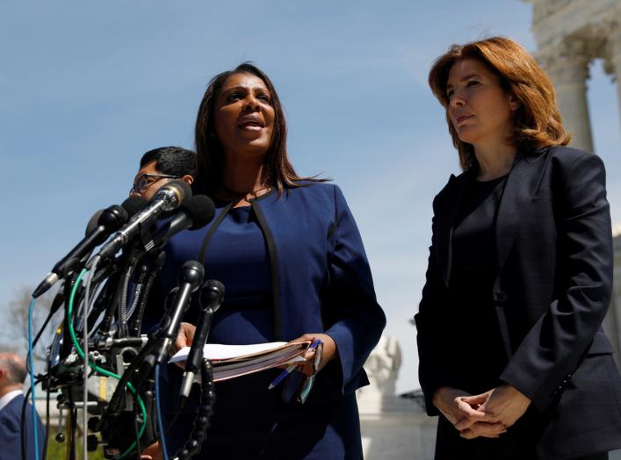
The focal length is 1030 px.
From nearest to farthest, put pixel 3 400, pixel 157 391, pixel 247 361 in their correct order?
1. pixel 157 391
2. pixel 247 361
3. pixel 3 400

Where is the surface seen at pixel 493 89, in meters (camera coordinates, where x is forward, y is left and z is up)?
(4.23, -0.75, 0.58)

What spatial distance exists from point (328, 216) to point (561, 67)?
20.8m

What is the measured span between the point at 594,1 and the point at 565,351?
20958 millimetres

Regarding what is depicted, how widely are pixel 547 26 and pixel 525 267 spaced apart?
2142 centimetres

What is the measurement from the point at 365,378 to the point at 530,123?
1268mm

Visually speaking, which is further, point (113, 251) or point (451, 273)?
point (451, 273)

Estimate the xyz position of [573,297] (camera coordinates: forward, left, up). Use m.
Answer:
(3.69, -0.94, -0.24)

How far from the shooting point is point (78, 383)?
3.12 m

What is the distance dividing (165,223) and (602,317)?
1.60 meters

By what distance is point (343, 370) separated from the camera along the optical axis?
13.1 feet

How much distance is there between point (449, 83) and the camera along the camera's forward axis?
14.4 feet

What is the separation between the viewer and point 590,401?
365 centimetres

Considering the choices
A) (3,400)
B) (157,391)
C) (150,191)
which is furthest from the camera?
(3,400)

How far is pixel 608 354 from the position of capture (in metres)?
3.79

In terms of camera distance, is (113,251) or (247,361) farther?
(247,361)

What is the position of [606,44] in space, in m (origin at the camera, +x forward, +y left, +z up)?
(23.95, -6.87, 4.31)

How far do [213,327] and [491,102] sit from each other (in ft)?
4.78

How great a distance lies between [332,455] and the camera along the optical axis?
13.3 feet

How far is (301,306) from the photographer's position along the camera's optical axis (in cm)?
418

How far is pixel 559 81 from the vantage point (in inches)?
945

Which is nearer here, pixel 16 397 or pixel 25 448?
pixel 25 448

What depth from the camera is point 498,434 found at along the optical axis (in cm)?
373
